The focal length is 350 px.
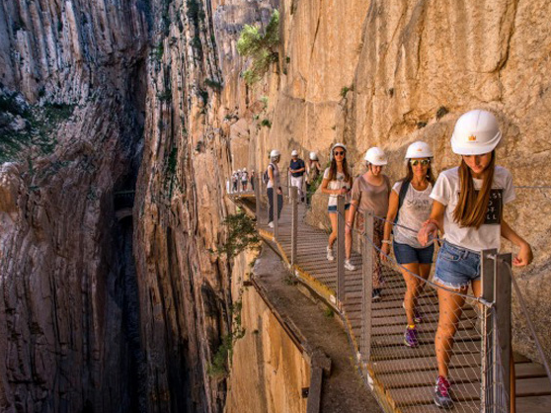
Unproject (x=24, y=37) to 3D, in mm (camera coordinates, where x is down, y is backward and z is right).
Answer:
(-11947, -25160, -17739)

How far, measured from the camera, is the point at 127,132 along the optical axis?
98.9 ft

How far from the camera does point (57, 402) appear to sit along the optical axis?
18.6m

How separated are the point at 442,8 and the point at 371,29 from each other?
198 cm

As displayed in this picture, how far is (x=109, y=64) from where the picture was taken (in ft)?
96.9

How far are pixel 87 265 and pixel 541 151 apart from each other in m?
24.8

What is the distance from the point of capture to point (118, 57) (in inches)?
1186

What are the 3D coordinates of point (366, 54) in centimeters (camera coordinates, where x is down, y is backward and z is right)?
(-279, -653, 168)

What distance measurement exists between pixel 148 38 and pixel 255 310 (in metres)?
32.0

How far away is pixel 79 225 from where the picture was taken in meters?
23.1

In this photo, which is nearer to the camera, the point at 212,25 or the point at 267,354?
the point at 267,354

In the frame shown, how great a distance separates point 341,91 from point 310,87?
229 cm

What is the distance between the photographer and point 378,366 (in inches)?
114

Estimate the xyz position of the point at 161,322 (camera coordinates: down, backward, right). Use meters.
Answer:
(7.96, -24.17, -7.82)

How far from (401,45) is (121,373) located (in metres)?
26.0

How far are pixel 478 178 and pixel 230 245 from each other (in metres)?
10.4

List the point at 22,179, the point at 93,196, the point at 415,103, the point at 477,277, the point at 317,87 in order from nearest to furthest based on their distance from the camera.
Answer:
the point at 477,277 < the point at 415,103 < the point at 317,87 < the point at 22,179 < the point at 93,196

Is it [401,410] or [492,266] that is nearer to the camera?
[492,266]

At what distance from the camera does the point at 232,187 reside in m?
15.9

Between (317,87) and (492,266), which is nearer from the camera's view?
(492,266)

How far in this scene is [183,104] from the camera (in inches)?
1048

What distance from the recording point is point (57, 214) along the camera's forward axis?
21319mm

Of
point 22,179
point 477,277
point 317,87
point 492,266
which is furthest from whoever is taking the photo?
point 22,179
